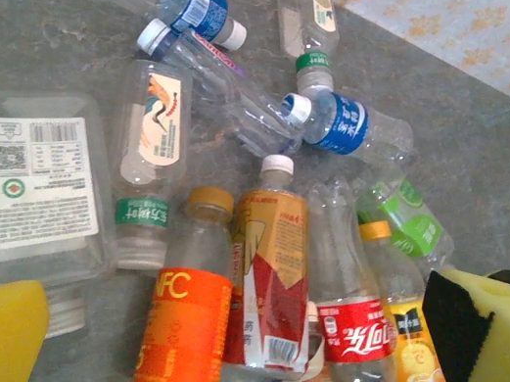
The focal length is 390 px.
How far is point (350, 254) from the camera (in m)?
0.352
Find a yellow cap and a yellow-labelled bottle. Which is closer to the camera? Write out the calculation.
Yellow cap: at (205, 195), depth ≈ 32.0 cm
Yellow-labelled bottle: at (400, 281), depth ≈ 37.4 cm
Comparison: 32.0 < 37.4
Closer to the camera: yellow cap
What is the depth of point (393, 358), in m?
0.333
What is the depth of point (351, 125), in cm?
40.6
